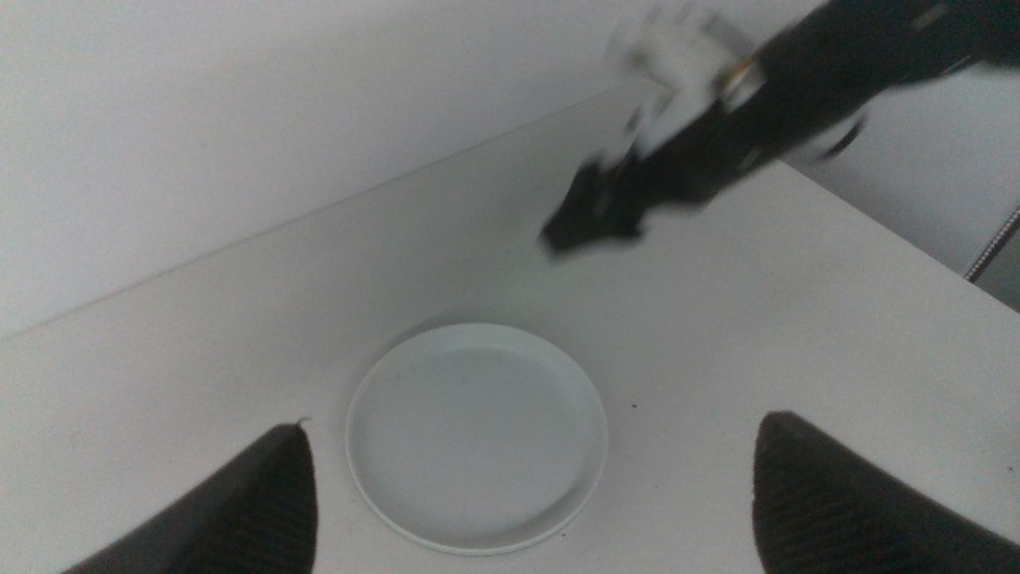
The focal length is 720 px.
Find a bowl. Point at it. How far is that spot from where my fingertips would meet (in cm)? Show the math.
Where the fingertips would meet: at (540, 464), depth ≈ 11.9 cm
Bowl: at (477, 431), depth ≈ 54.8 cm
Forward = object depth - fingertip depth = 54.8 - 11.9 = 42.9 cm
Right of the fingertips ≈ -3.5 cm
Down from the fingertips ≈ 7.8 cm
Straight-line distance = √(forward² + right² + down²) = √(42.9² + (-3.5)² + 7.8²) = 43.7 cm
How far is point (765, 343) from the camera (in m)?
0.62
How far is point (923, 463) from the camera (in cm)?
55.3
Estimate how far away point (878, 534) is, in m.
0.08
